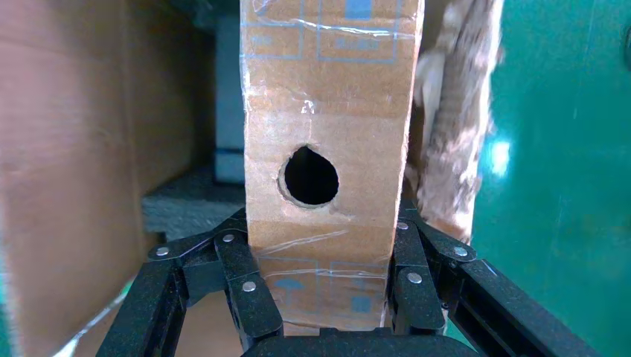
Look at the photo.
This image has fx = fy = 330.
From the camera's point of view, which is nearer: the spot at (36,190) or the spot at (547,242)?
The spot at (36,190)

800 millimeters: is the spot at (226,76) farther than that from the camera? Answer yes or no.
No

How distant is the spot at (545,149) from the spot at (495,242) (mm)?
About 128 millimeters

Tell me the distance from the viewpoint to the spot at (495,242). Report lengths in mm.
About 415 millimeters

